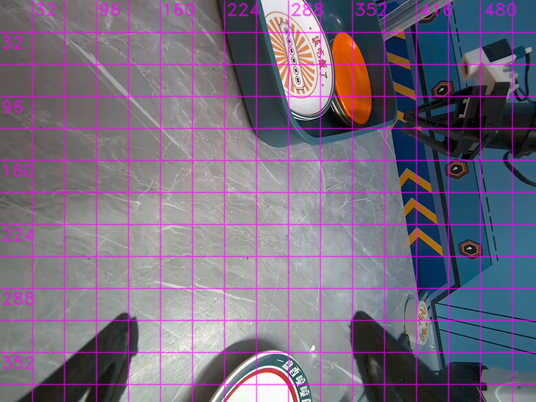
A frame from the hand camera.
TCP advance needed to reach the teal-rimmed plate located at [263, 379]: 79 mm
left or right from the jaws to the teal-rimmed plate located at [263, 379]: right
